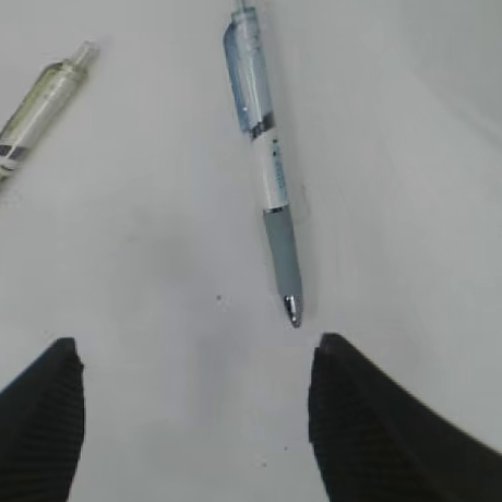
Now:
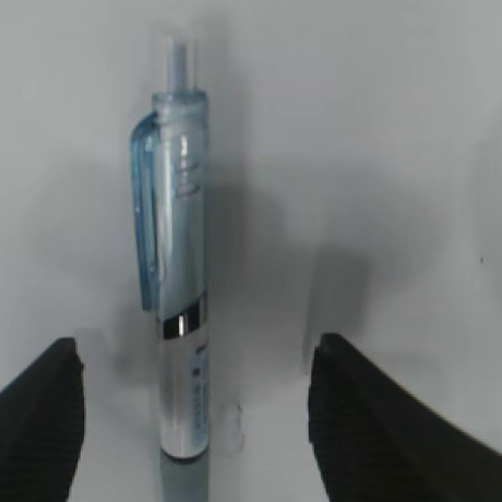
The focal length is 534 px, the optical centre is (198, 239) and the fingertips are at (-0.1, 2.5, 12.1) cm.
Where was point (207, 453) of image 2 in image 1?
[289, 207]
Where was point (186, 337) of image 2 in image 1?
[265, 133]
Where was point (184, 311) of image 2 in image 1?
[262, 119]
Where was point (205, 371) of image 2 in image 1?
[280, 154]
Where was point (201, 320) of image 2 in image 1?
[272, 124]
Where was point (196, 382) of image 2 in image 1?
[276, 160]
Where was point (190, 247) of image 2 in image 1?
[258, 80]
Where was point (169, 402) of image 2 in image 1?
[261, 177]
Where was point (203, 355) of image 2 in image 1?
[277, 144]
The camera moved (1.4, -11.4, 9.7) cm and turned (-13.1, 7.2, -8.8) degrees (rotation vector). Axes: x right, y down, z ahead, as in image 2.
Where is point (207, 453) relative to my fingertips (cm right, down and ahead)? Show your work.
Same point in image 1: (289, 207)
Lens distortion: small
Corrected for the turn = (289, 207) rotated by (13.1, -7.2, 8.8) degrees = (237, 92)
Disparity in y = 92 − 453 = -361 px
Pixels from centre = 92 − 239 = -147 px
Depth = (focal length × move down − pixels from centre × move ahead) / disparity = (534 × (-11.4) − (-147) × 9.7) / (-361) = (-6087.6 − (-1425.9)) / (-361) = -4661.7 / (-361) = 12.9 cm
Right of the camera = (x − centre x) × depth / focal length = (207 − 198) × 12.9 / 534 = 0.2 cm
Down from the camera = (y − centre y) × depth / focal length = (453 − 239) × 12.9 / 534 = 5.2 cm
From the fingertips = (right, down, depth) − fingertips = (0.2, 5.2, 12.9) − (-0.1, 2.5, 12.1) = (0.3, 2.7, 0.8) cm
If I closed now, would that point be between the fingertips? no
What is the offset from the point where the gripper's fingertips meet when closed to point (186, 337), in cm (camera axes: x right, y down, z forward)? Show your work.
Same point in image 1: (265, 133)
Lens distortion: small
Corrected for the turn = (265, 133) rotated by (13.1, -7.2, 8.8) degrees = (226, 7)
Disparity in y = 7 − 337 = -330 px
Pixels from centre = 7 − 239 = -232 px
Depth = (focal length × move down − pixels from centre × move ahead) / disparity = (534 × (-11.4) − (-232) × 9.7) / (-330) = (-6087.6 − (-2250.4)) / (-330) = -3837.2 / (-330) = 11.6 cm
Right of the camera = (x − centre x) × depth / focal length = (186 − 198) × 11.6 / 534 = -0.3 cm
Down from the camera = (y − centre y) × depth / focal length = (337 − 239) × 11.6 / 534 = 2.1 cm
From the fingertips = (right, down, depth) − fingertips = (-0.3, 2.1, 11.6) − (-0.1, 2.5, 12.1) = (-0.2, -0.4, -0.5) cm
If I closed now, would that point be between the fingertips? yes
